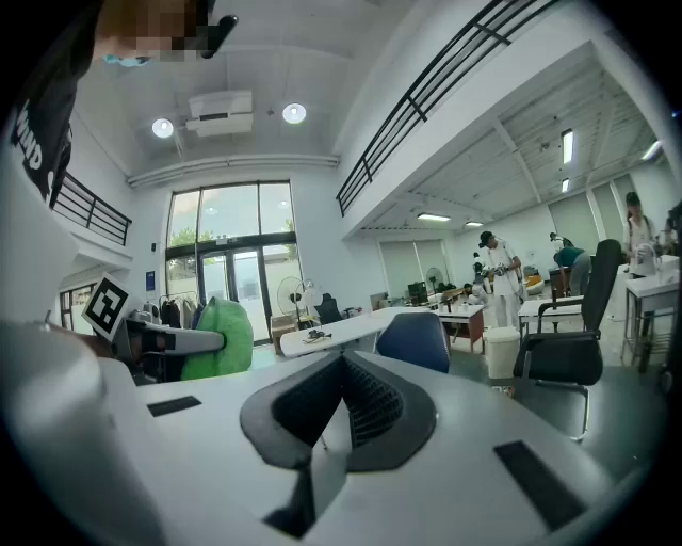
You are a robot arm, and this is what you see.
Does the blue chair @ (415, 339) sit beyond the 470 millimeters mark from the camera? Yes.
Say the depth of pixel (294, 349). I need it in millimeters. That's 888 millimeters.
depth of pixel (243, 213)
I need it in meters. Looks like 3.888 meters.
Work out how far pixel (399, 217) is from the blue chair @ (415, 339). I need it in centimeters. Best guess: 393.4 centimeters.
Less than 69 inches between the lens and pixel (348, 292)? No.
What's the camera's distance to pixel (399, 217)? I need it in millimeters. About 4093 millimeters from the camera.
